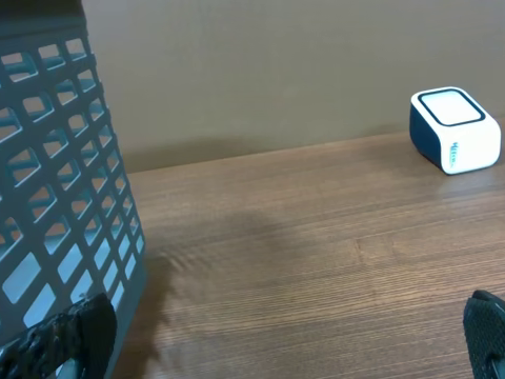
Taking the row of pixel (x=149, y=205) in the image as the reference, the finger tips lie below it.
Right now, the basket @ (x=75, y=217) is 197 mm from the gripper tips.
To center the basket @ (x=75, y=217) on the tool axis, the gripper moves 146 mm left and 44 mm down.
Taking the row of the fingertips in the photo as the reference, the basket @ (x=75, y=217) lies above it.
